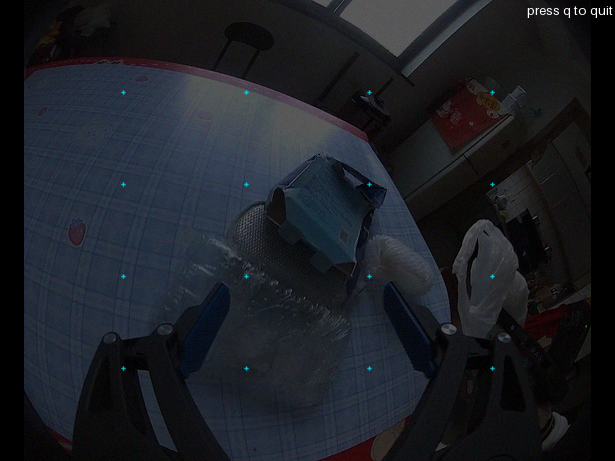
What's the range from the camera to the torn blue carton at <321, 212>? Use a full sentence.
From the lens, the torn blue carton at <321, 212> is about 24.8 cm away.
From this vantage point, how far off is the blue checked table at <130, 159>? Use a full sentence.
The estimated depth of the blue checked table at <130, 159> from the camera is 18.8 cm.
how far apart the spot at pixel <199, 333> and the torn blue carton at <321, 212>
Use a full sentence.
As the crow flies, the spot at pixel <199, 333> to the torn blue carton at <321, 212> is 19.5 cm.
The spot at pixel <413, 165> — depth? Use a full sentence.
The estimated depth of the spot at pixel <413, 165> from the camera is 150.4 cm.
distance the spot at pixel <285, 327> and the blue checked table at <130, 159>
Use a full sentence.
The distance of the spot at pixel <285, 327> from the blue checked table at <130, 159> is about 25.5 cm.
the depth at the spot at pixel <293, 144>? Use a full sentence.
The camera's distance to the spot at pixel <293, 144> comes out to 35.6 cm.
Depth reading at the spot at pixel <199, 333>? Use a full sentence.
Relative to the camera, the spot at pixel <199, 333> sits at a depth of 7.1 cm.
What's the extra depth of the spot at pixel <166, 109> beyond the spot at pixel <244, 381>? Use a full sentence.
From the viewpoint, the spot at pixel <166, 109> is farther than the spot at pixel <244, 381> by approximately 9.2 cm.
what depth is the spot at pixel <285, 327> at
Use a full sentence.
From where the picture was taken, the spot at pixel <285, 327> is about 16.9 cm away.
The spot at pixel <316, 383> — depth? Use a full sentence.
The spot at pixel <316, 383> has a depth from the camera of 16.2 cm.
